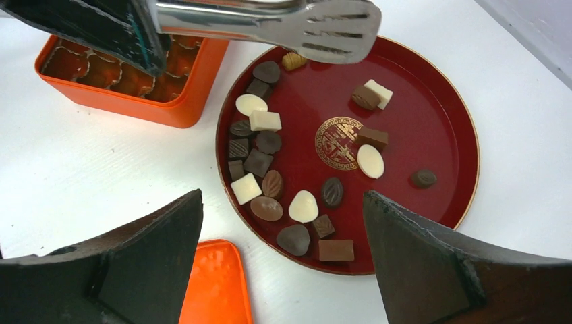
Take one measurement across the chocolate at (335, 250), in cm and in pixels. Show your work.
Actual span ≈ 3.6 cm
Edges: (318, 250), (353, 250)
Span in the image = 353 - 318 = 35 px
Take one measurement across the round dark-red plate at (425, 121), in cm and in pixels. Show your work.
Actual span ≈ 29.6 cm
Edges: (219, 170), (477, 146)
Span in the image = √((477 - 219)² + (170 - 146)²) = 259 px
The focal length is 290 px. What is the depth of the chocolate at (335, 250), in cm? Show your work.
Distance from the camera = focal length · actual span / span in the image = 290 · 3.6 / 35 = 29.8 cm
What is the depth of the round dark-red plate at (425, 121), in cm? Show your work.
Distance from the camera = focal length · actual span / span in the image = 290 · 29.6 / 259 = 33.1 cm
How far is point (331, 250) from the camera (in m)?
0.302
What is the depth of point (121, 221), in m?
0.331
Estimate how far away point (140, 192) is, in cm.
34.2
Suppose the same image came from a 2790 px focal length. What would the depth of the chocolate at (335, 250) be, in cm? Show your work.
Distance from the camera = focal length · actual span / span in the image = 2790 · 3.6 / 35 = 287.0 cm
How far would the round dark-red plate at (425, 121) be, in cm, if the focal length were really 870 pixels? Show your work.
Distance from the camera = focal length · actual span / span in the image = 870 · 29.6 / 259 = 99.4 cm
